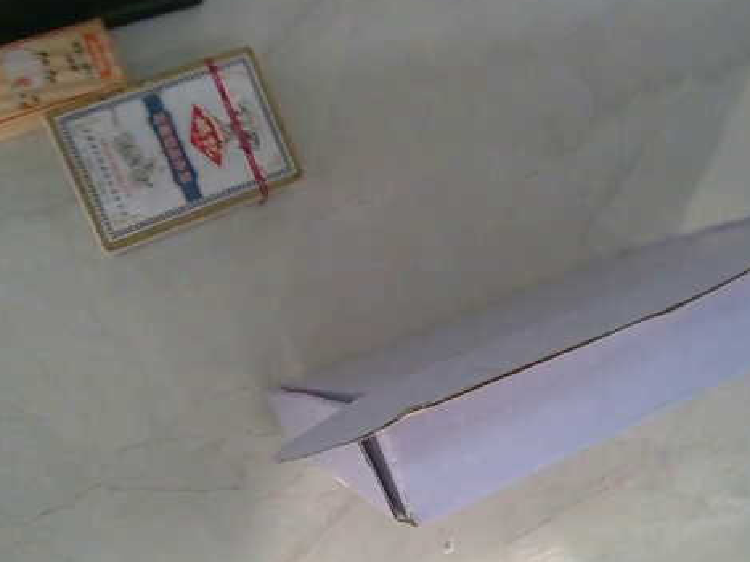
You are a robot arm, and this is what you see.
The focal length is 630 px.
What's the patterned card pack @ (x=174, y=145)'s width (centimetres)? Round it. around 6 centimetres
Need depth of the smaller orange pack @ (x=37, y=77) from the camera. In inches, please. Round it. around 10 inches
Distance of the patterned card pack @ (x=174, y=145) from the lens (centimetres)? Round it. around 25 centimetres
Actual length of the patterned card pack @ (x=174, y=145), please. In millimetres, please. around 87 millimetres
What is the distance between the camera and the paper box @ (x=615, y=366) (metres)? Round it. around 0.16 metres
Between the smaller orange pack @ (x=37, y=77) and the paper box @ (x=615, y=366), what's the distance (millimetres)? around 238 millimetres
